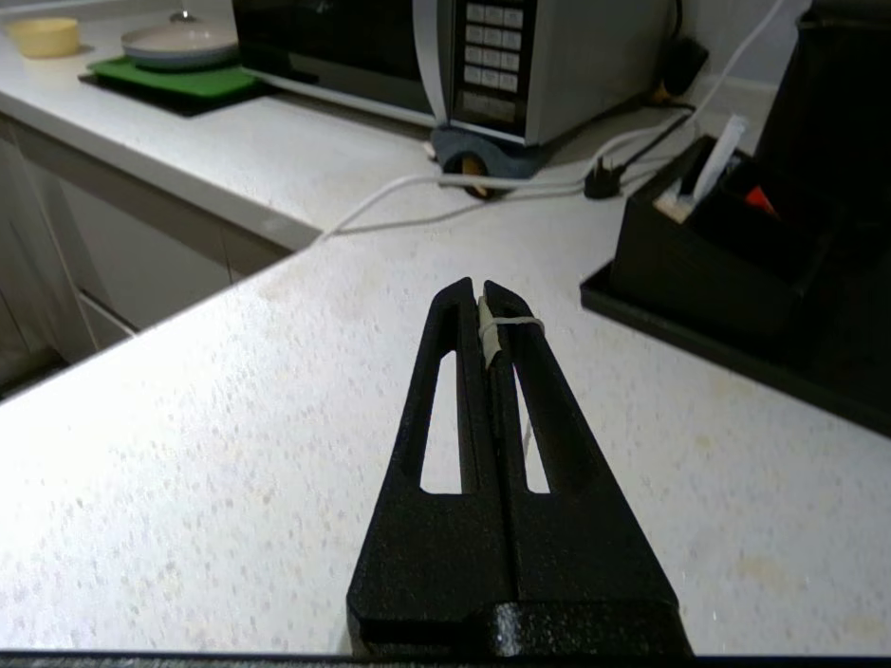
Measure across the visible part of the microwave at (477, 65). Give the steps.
Physical size: about 55.4 cm
Endpoints: (243, 65), (655, 65)
Size in pixels = 655 - 243 = 412 px
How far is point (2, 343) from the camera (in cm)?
148.9
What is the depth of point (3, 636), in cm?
26.4
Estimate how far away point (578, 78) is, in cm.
66.4
